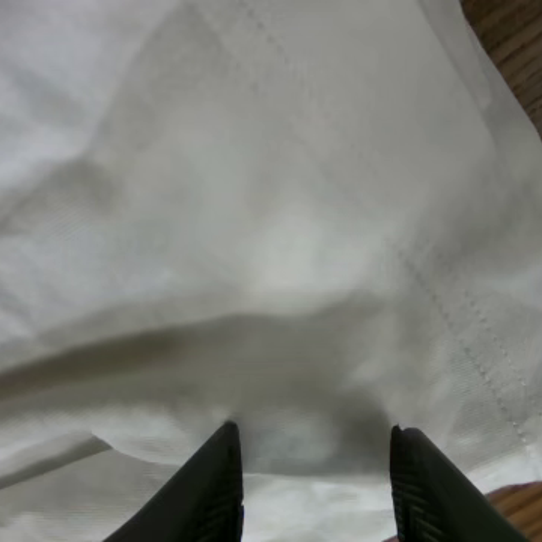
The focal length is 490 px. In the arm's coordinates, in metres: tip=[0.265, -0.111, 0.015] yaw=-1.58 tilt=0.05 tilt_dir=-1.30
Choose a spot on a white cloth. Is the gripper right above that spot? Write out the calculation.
White cloth: at (217, 211)
Spot straight below the gripper: (322, 368)
Offset right in the picture ≈ -0.021 m
Offset up in the picture ≈ 0.040 m
Picture right, in the arm's axes = (cos(yaw), sin(yaw)) = (cos(-1.58), sin(-1.58)) = (-0.009, -1.000)
Picture up, in the arm's axes = (-sin(yaw), cos(yaw)) = (1.000, -0.009)
Move = offset right * picture right + offset up * picture up = -0.021 * (-0.009, -1.000) + 0.040 * (1.000, -0.009) = (0.040, 0.021) m
Goal = tip + move = (0.265, -0.111) + (0.040, 0.021) = (0.305, -0.090) m
Distance to move = sqrt(0.040^2 + 0.021^2) = 0.045 m
Lined up (within 0.02 m)? 0.045 >= 0.02, so no
